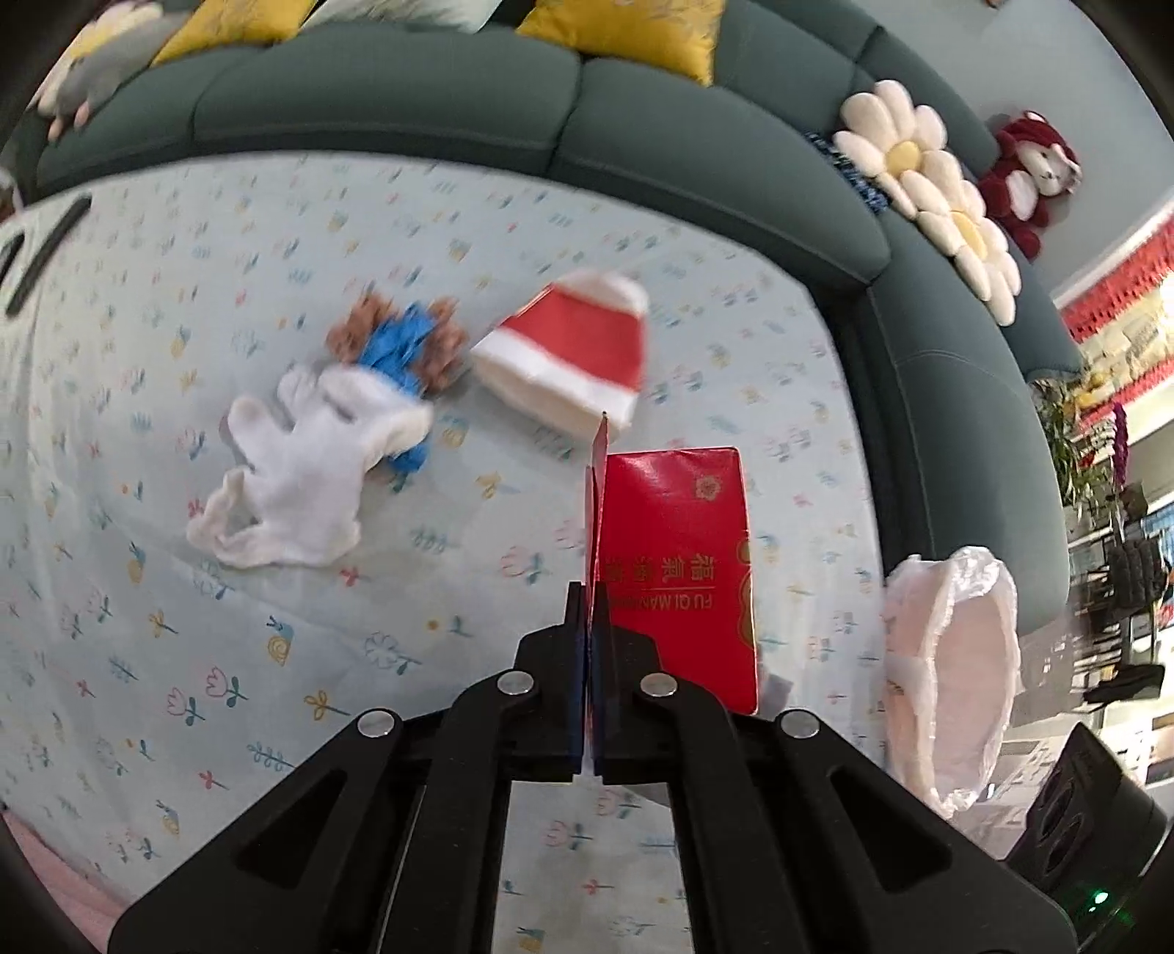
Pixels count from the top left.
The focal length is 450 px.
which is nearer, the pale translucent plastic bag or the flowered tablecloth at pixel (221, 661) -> flowered tablecloth
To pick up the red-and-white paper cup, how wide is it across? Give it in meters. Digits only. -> 0.082
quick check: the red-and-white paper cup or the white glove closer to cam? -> white glove
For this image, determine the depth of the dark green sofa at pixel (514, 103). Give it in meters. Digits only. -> 0.516
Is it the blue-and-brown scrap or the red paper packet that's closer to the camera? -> red paper packet
